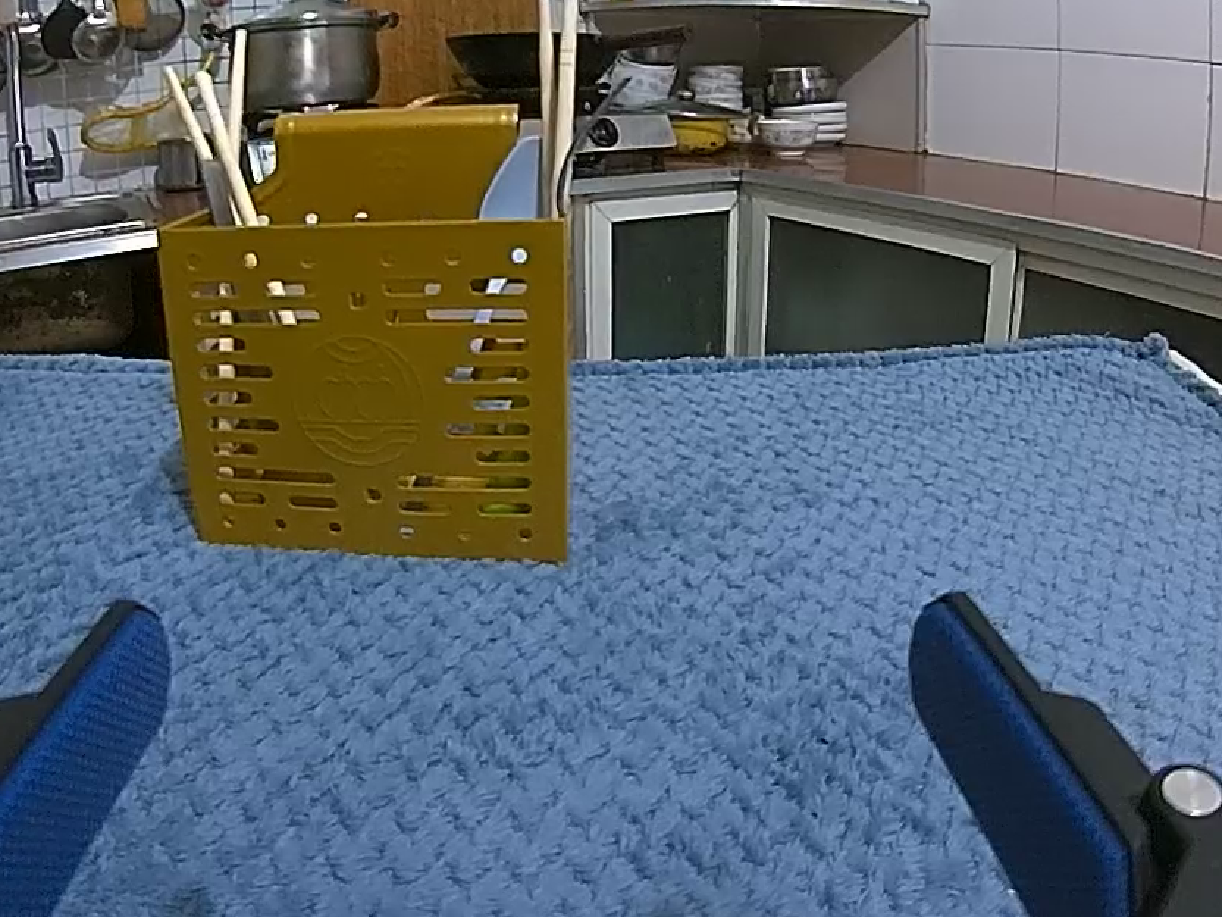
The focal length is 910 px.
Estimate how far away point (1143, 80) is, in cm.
129.8
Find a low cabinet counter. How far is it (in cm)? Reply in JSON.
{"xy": [1046, 254], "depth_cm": 99.5}
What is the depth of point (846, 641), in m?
0.278
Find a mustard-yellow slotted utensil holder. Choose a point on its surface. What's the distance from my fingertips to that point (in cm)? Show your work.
Where the fingertips would meet: at (540, 587), depth ≈ 12.9 cm
Mustard-yellow slotted utensil holder: at (370, 385), depth ≈ 32.2 cm
Forward = object depth − fingertip depth = 32.2 − 12.9 = 19.3 cm
Right of the fingertips ≈ -5.9 cm
Down from the fingertips ≈ -1.9 cm
Total distance = √(forward² + right² + down²) = √(19.3² + (-5.9)² + (-1.9)²) = 20.3 cm
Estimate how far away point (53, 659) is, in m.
0.264
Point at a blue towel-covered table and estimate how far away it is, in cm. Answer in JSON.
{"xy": [751, 622], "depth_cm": 29.1}
